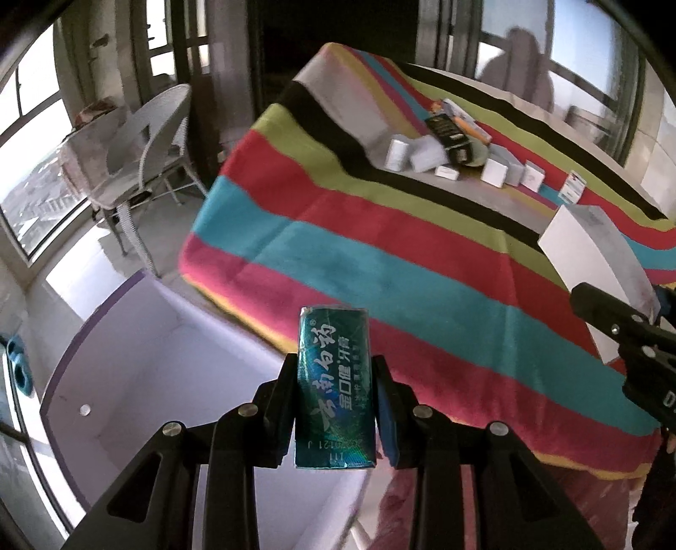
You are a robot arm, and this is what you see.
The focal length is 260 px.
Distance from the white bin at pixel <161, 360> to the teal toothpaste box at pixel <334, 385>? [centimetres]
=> 28.5
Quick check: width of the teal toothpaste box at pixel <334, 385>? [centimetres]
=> 2.7
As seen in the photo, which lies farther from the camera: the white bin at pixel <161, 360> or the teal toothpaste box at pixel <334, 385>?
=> white bin
